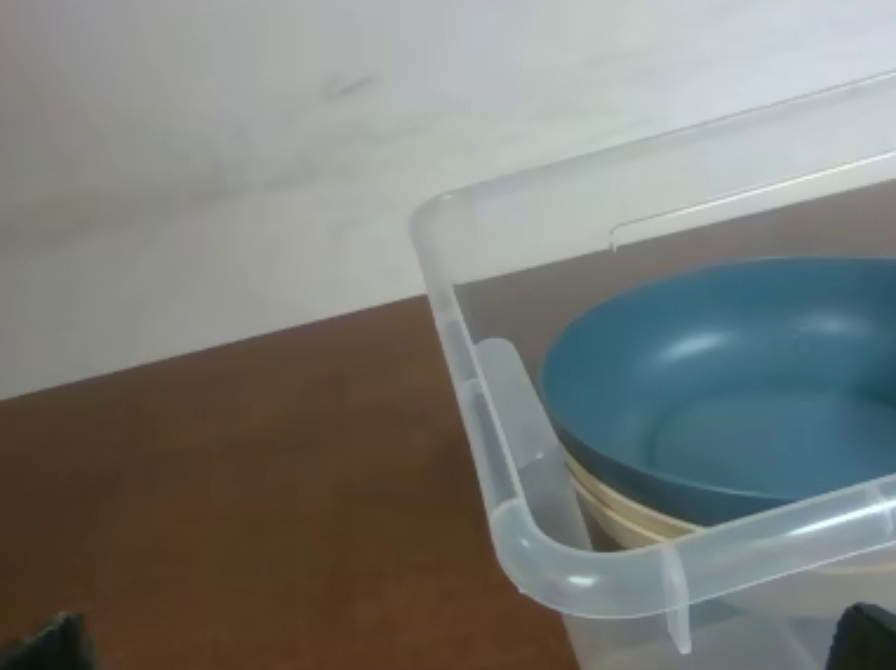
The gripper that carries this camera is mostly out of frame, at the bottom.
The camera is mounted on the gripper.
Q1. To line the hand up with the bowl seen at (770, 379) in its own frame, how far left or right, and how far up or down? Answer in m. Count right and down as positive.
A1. 0.14, 0.09

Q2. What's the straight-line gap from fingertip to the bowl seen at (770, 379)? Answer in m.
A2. 0.31

